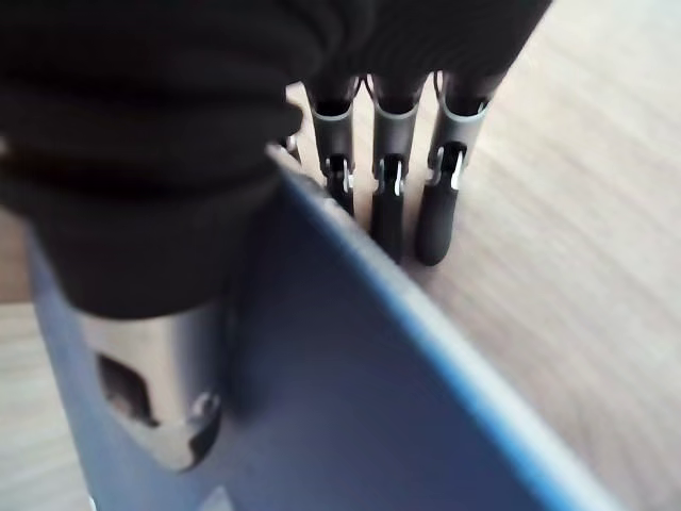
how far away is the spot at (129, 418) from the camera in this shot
roughly 100 millimeters

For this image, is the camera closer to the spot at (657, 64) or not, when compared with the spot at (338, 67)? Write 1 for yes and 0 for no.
0

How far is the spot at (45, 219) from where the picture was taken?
roughly 67 millimeters

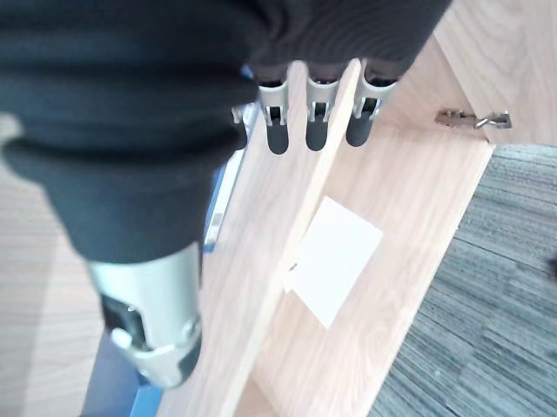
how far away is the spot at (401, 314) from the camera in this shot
roughly 487 millimeters

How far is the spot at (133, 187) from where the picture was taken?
roughly 61 millimeters

